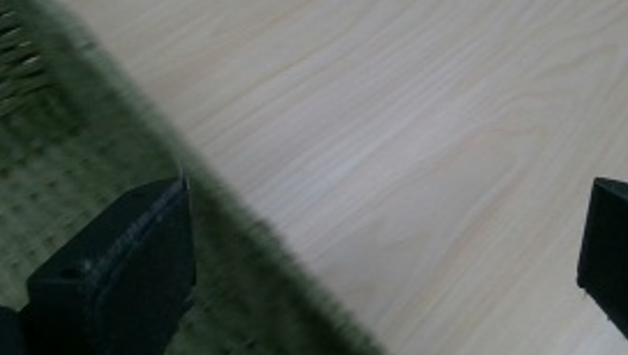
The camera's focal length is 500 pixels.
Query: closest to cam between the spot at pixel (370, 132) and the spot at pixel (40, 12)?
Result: spot at pixel (40, 12)
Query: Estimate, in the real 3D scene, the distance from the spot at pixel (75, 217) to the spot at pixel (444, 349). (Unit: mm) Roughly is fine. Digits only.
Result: 193
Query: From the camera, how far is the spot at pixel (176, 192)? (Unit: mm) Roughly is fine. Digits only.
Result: 90
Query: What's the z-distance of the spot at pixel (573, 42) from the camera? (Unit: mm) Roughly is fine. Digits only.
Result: 325
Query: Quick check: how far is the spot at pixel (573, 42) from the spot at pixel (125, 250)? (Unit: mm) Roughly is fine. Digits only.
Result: 338
